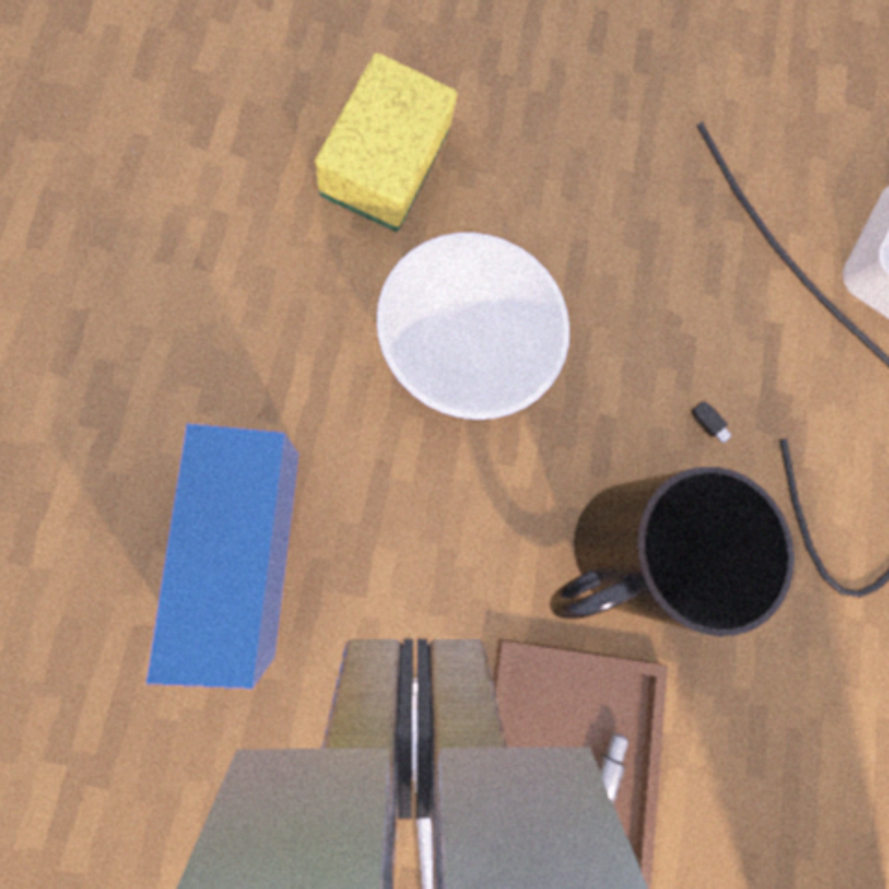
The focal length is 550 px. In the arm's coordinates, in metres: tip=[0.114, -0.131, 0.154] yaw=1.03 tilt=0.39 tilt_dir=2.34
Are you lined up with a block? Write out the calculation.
Block: at (225, 558)
Going straight down, the gripper lands at: (380, 592)
Error right in the picture ≈ -0.073 m
Error up in the picture ≈ 0.022 m
Picture right, in the arm's axes = (cos(yaw), sin(yaw)) = (cos(1.03), sin(1.03)) = (0.515, 0.857)
Picture up, in the arm's axes = (-sin(yaw), cos(yaw)) = (-0.857, 0.515)
Move = error right · picture right + error up · picture up = -0.073 · (0.515, 0.857) + 0.022 · (-0.857, 0.515) = (-0.056, -0.051) m
Target = tip + move = (0.114, -0.131) + (-0.056, -0.051) = (0.058, -0.182) m
Length of the move = √((-0.056)² + (-0.051)²) = 0.076 m
Lined up (within 0.02 m)? 0.076 ≥ 0.02, so no
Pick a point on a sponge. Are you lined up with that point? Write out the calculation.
Sponge: at (386, 143)
Going straight down, the gripper lands at: (380, 592)
Error right in the picture ≈ -0.003 m
Error up in the picture ≈ 0.262 m
Picture right, in the arm's axes = (cos(yaw), sin(yaw)) = (cos(1.03), sin(1.03)) = (0.515, 0.857)
Picture up, in the arm's axes = (-sin(yaw), cos(yaw)) = (-0.857, 0.515)
Move = error right · picture right + error up · picture up = -0.003 · (0.515, 0.857) + 0.262 · (-0.857, 0.515) = (-0.226, 0.132) m
Target = tip + move = (0.114, -0.131) + (-0.226, 0.132) = (-0.112, 0.001) m
Length of the move = √((-0.226)² + 0.132²) = 0.262 m
Lined up (within 0.02 m)? 0.262 ≥ 0.02, so no
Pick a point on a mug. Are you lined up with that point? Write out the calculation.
Mug: at (689, 552)
Going straight down, the gripper lands at: (380, 592)
Error right in the picture ≈ 0.189 m
Error up in the picture ≈ 0.023 m
Picture right, in the arm's axes = (cos(yaw), sin(yaw)) = (cos(1.03), sin(1.03)) = (0.515, 0.857)
Picture up, in the arm's axes = (-sin(yaw), cos(yaw)) = (-0.857, 0.515)
Move = error right · picture right + error up · picture up = 0.189 · (0.515, 0.857) + 0.023 · (-0.857, 0.515) = (0.078, 0.174) m
Target = tip + move = (0.114, -0.131) + (0.078, 0.174) = (0.192, 0.043) m
Length of the move = √(0.078² + 0.174²) = 0.191 m
Lined up (within 0.02 m)? 0.191 ≥ 0.02, so no
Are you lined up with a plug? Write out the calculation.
Plug: at (613, 763)
Going straight down, the gripper lands at: (380, 592)
Error right in the picture ≈ 0.129 m
Error up in the picture ≈ -0.091 m
Picture right, in the arm's axes = (cos(yaw), sin(yaw)) = (cos(1.03), sin(1.03)) = (0.515, 0.857)
Picture up, in the arm's axes = (-sin(yaw), cos(yaw)) = (-0.857, 0.515)
Move = error right · picture right + error up · picture up = 0.129 · (0.515, 0.857) + (-0.091) · (-0.857, 0.515) = (0.144, 0.064) m
Target = tip + move = (0.114, -0.131) + (0.144, 0.064) = (0.258, -0.067) m
Length of the move = √(0.144² + 0.064²) = 0.158 m
Lined up (within 0.02 m)? 0.158 ≥ 0.02, so no
